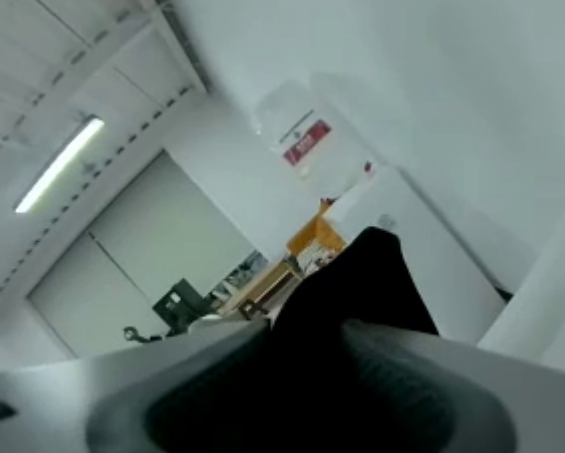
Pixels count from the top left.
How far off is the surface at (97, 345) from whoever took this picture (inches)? 165.1 in, roughly.
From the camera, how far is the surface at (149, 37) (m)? The surface at (149, 37) sits about 2.255 m away.
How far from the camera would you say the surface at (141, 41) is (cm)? 222.5 cm.
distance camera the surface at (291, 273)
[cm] Close to 356.9 cm.
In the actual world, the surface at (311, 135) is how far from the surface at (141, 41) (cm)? Somewhere around 223.8 cm.
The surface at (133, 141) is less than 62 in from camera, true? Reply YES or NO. NO
